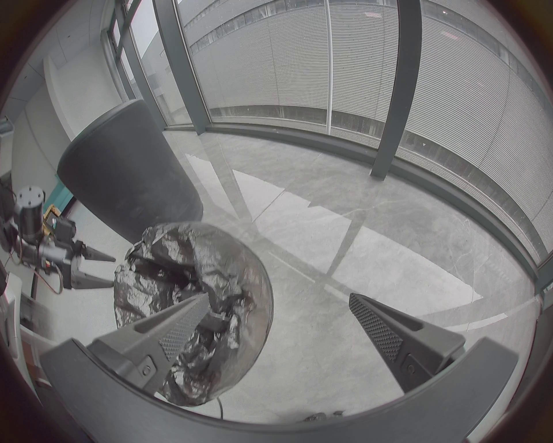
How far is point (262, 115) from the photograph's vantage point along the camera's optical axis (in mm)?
872

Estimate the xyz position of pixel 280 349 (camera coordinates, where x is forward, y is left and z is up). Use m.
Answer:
(0.277, -0.009, -0.291)

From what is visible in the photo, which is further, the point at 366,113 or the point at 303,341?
the point at 366,113

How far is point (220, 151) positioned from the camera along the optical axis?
0.881 metres

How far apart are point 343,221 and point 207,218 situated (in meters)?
0.489

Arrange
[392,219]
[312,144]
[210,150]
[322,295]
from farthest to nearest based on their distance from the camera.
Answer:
[210,150]
[312,144]
[392,219]
[322,295]

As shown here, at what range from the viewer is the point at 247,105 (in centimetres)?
85.9

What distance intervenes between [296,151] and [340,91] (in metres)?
0.371

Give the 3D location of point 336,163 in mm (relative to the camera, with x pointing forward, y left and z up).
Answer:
(644, -282, 272)

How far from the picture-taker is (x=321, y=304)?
12.84 inches

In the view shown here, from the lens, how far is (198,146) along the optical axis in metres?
1.023

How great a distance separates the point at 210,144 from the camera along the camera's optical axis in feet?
3.286

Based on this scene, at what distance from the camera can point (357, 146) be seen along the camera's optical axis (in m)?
0.635

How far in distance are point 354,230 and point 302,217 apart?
170 millimetres

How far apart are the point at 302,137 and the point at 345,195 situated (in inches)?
17.44

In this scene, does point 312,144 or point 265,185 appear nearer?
point 265,185

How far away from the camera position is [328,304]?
1.061ft

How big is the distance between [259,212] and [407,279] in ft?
1.669

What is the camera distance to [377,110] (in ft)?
1.558

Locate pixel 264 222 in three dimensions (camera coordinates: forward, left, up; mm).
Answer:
(496, 42, -1)

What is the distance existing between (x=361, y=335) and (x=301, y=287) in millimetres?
191

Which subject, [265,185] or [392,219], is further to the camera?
[265,185]

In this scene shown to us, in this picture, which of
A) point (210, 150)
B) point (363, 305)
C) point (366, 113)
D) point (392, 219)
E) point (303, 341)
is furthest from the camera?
point (210, 150)
